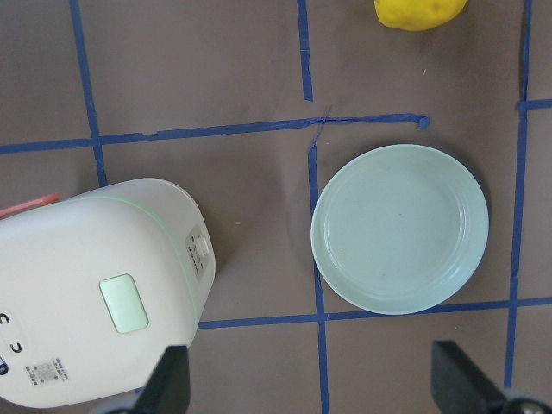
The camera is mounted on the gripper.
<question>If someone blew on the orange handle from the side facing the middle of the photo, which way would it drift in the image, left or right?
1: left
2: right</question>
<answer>1</answer>
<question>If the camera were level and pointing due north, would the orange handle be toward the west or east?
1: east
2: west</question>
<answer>2</answer>
